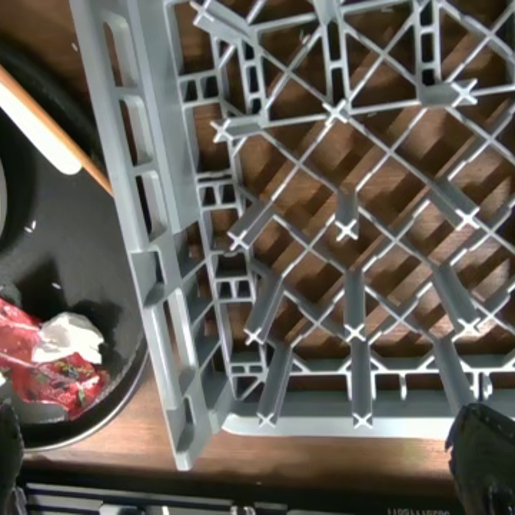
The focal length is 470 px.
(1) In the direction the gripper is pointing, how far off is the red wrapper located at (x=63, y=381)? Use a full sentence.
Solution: The gripper's remaining advance to be level with the red wrapper located at (x=63, y=381) is 23.1 cm.
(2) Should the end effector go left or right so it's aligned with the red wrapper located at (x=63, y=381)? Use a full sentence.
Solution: To line up with the red wrapper located at (x=63, y=381), the gripper must shift left.
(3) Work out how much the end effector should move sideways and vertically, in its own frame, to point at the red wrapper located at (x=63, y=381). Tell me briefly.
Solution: Go 14.4 cm to the left and 18.0 cm down.
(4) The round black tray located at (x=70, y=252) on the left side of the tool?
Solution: yes
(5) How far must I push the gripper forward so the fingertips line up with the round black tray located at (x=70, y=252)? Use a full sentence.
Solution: To be level with the round black tray located at (x=70, y=252), the gripper must still advance 25.9 cm.
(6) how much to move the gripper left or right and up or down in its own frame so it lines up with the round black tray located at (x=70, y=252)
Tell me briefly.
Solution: Move 13.2 cm to the left and 7.7 cm down.
